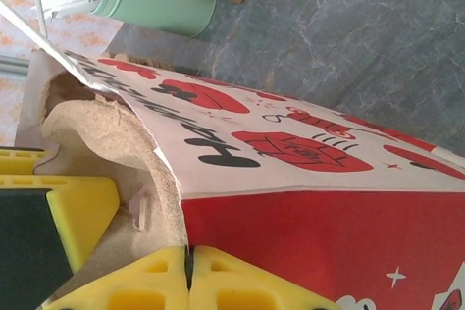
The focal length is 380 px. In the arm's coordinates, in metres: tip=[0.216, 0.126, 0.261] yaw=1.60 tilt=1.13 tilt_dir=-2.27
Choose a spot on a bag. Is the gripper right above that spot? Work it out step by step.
Bag: pixel (344, 213)
Spot straight below the gripper: (306, 252)
Gap right in the image ~ 0.006 m
Gap up in the image ~ 0.011 m
Image right, in the arm's axes = (cos(yaw), sin(yaw)) = (cos(1.60), sin(1.60)) = (-0.029, 1.000)
Image up, in the arm's axes = (-sin(yaw), cos(yaw)) = (-1.000, -0.029)
Move = gap right * image right + gap up * image up = 0.006 * (-0.029, 1.000) + 0.011 * (-1.000, -0.029) = (-0.011, 0.006) m
New position = tip + move = (0.216, 0.126) + (-0.011, 0.006) = (0.205, 0.132) m
Distance to move = sqrt((-0.011)**2 + 0.006**2) = 0.013 m
Lined up (within 0.02 m)? 0.013 < 0.02, so yes
